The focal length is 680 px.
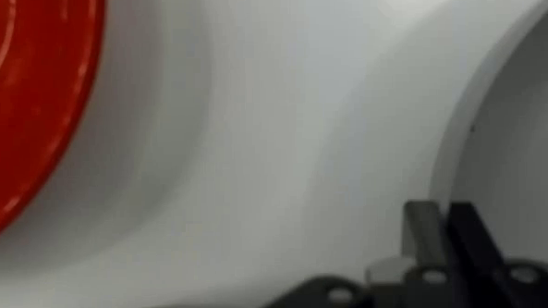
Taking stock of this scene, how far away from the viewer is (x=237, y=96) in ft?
0.734

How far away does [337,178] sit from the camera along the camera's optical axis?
0.229 m

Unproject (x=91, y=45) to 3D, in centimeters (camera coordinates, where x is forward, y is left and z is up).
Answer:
(17.2, 4.5, 2.7)

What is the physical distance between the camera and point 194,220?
229 millimetres

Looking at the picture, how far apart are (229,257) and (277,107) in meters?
0.054

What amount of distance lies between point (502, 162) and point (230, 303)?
10.4 cm

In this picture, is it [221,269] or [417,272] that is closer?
[417,272]

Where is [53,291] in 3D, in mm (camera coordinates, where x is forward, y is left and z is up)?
(231, 73, -46)

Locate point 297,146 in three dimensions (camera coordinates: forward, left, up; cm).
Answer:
(22.7, -0.8, 0.2)

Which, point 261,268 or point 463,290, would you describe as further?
point 261,268

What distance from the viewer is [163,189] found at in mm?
228

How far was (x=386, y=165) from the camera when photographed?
228 mm

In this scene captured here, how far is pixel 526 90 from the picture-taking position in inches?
8.35

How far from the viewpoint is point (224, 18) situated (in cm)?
22.0

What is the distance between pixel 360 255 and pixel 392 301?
0.110 meters

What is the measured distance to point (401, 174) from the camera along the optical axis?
229 mm

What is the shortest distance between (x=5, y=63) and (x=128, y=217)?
0.062 metres

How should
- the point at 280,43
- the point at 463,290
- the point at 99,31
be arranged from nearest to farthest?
the point at 463,290, the point at 99,31, the point at 280,43

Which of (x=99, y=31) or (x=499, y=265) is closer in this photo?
(x=499, y=265)

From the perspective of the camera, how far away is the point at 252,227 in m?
0.230

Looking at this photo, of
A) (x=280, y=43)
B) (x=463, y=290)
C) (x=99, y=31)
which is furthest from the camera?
(x=280, y=43)

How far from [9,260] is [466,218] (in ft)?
0.501
